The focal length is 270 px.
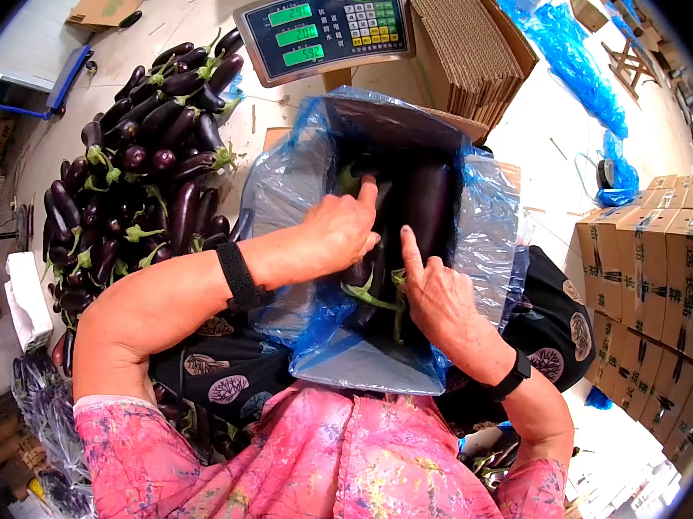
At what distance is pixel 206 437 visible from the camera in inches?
25.12

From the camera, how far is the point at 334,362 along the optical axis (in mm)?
302

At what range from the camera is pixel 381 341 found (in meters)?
0.389

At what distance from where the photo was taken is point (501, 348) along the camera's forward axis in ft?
0.813

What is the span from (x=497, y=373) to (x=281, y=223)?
31.7cm

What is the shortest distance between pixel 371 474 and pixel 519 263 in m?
0.310

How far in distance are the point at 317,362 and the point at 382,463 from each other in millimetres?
141

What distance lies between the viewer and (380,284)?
39.1 cm

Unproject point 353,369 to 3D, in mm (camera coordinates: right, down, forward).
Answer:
(8, 127, 288)

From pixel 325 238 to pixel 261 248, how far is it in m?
0.061

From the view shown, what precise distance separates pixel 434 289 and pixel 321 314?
0.173 m

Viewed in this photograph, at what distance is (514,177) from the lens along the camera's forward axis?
0.972 feet

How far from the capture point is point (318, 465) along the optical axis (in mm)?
184

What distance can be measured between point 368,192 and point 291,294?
0.526 ft

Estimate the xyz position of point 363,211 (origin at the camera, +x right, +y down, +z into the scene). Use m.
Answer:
(0.019, -0.052, 0.286)

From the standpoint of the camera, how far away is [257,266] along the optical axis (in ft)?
0.684

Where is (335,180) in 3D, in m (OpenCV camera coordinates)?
(-0.015, -0.108, 0.353)

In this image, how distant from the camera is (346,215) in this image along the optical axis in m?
0.274
